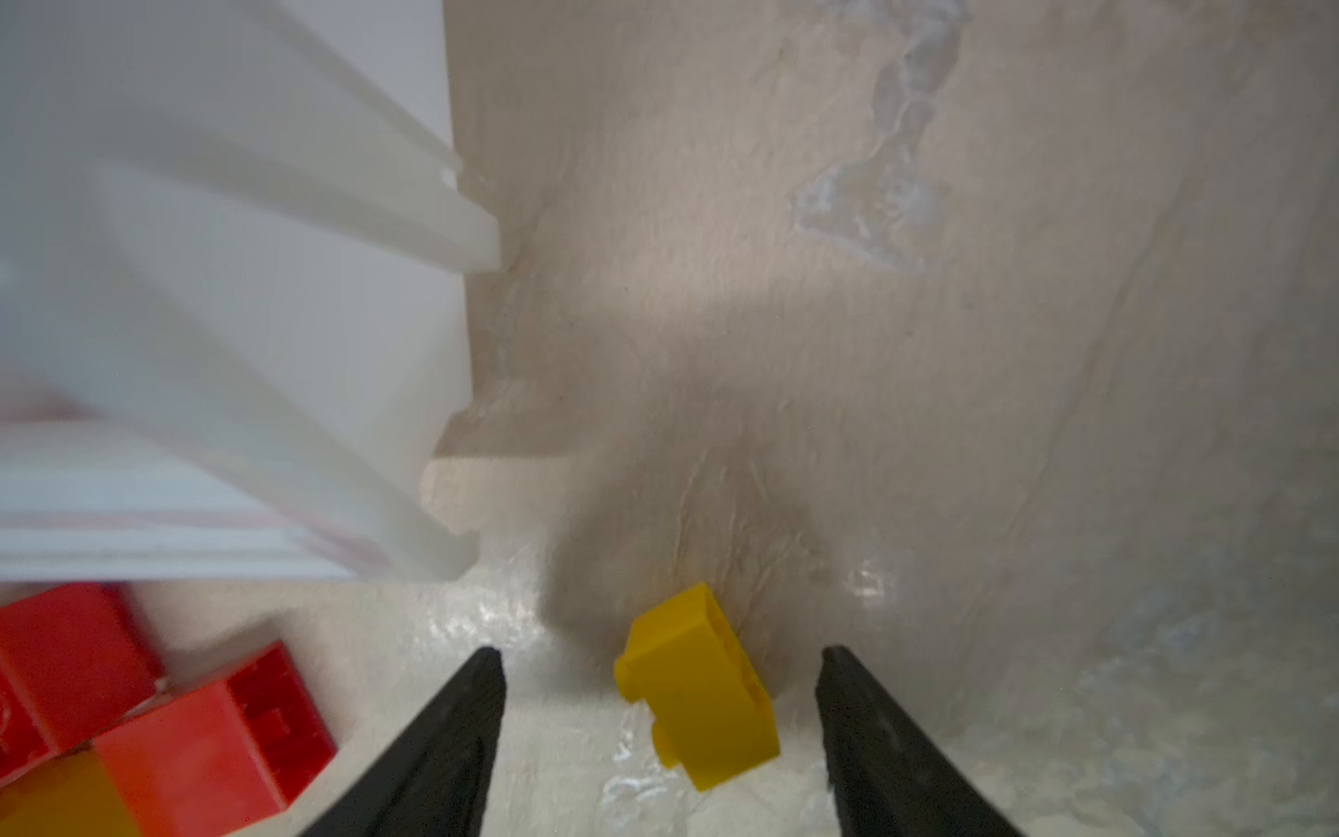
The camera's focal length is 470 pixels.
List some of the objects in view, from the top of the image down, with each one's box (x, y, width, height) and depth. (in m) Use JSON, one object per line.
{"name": "yellow toy block", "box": [614, 584, 166, 207], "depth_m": 0.091}
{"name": "red toy block", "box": [93, 642, 242, 195], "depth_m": 0.109}

